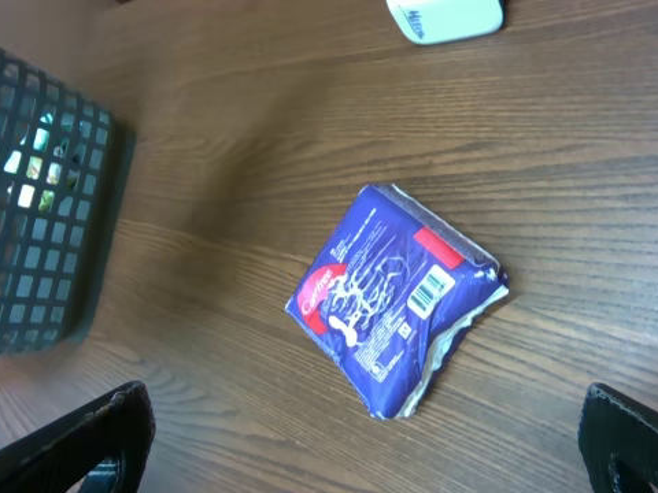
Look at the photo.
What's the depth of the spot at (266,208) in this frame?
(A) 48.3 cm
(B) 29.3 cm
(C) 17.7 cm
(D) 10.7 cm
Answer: (A) 48.3 cm
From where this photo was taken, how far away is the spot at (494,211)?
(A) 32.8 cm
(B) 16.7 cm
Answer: (A) 32.8 cm
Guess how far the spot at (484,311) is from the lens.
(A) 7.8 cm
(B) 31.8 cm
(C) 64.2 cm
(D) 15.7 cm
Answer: (B) 31.8 cm
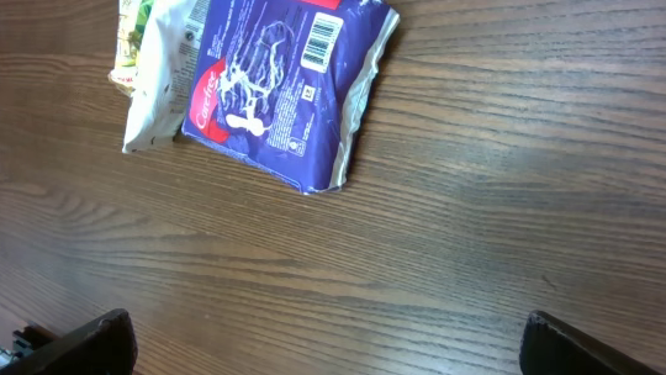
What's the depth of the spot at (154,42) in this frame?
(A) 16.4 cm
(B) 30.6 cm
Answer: (B) 30.6 cm
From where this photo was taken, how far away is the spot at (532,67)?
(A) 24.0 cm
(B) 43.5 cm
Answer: (A) 24.0 cm
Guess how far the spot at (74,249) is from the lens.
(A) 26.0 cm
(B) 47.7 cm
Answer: (B) 47.7 cm
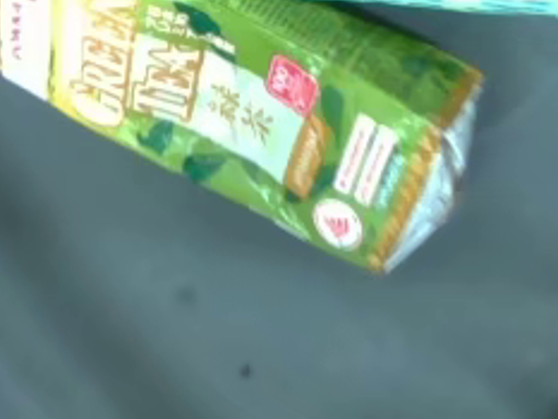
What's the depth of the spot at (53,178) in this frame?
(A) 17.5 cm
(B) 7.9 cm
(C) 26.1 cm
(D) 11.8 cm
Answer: (C) 26.1 cm
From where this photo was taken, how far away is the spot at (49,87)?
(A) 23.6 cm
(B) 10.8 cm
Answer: (A) 23.6 cm
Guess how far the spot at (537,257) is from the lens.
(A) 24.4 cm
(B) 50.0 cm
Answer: (A) 24.4 cm
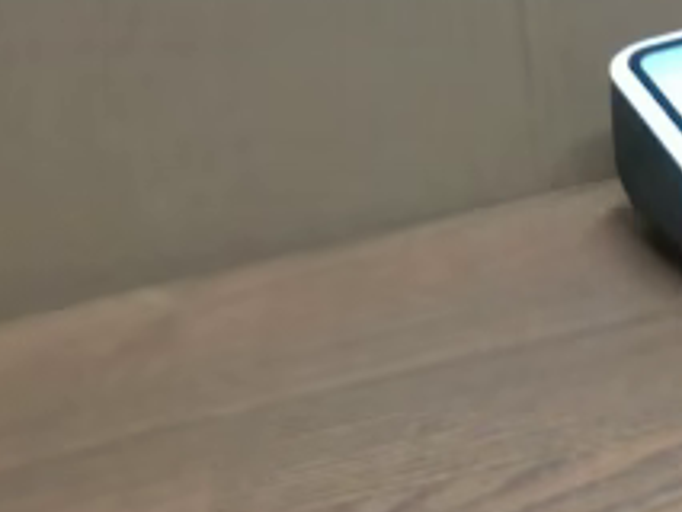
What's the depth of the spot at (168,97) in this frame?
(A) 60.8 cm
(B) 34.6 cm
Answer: (A) 60.8 cm
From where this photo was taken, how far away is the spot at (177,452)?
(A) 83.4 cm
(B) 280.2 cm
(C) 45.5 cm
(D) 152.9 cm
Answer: (C) 45.5 cm
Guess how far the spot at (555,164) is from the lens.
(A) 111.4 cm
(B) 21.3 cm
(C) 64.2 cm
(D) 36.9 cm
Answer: (C) 64.2 cm
